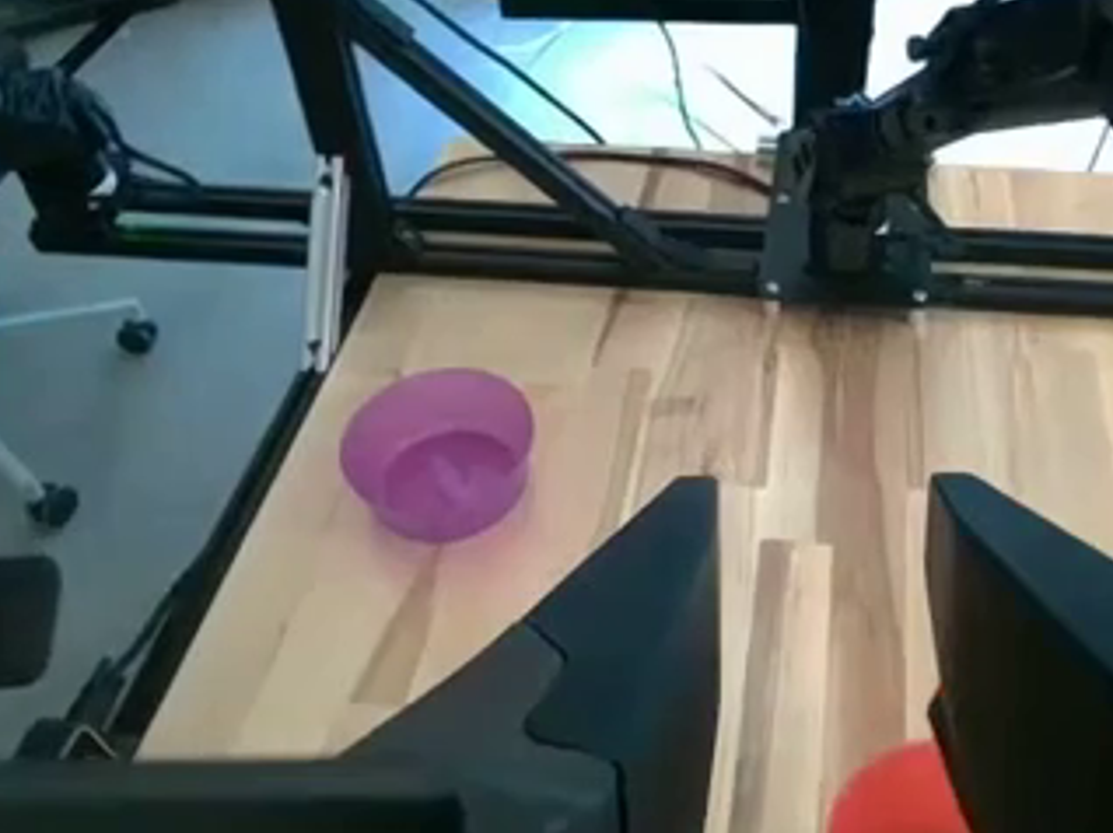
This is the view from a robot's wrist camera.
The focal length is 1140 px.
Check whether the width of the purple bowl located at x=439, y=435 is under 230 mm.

yes

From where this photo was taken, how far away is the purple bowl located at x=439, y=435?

Around 761 mm.

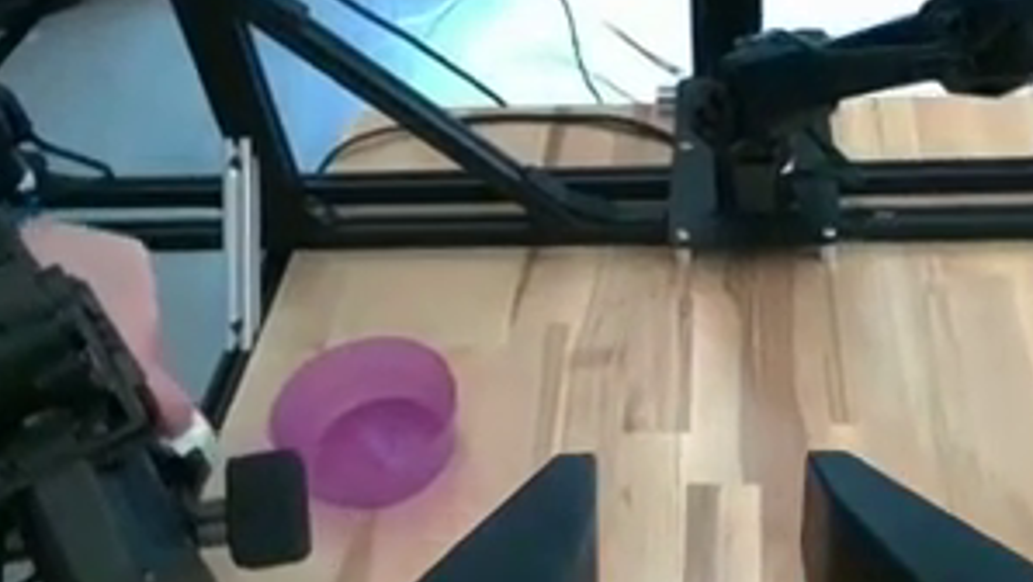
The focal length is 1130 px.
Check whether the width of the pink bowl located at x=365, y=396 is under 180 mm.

yes

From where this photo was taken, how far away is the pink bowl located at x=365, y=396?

Around 767 mm.

